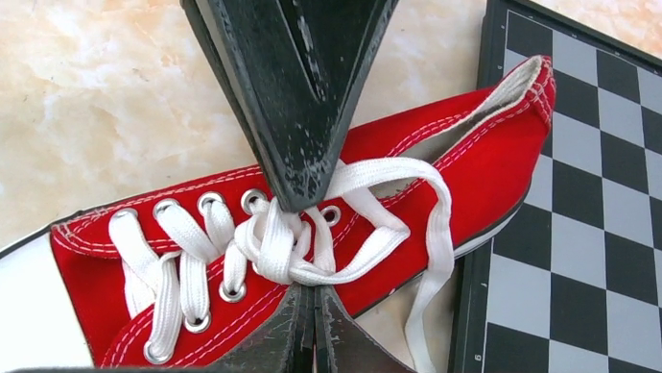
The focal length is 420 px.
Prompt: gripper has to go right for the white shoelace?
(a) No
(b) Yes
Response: (a)

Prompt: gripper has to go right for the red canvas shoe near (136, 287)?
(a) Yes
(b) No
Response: (b)

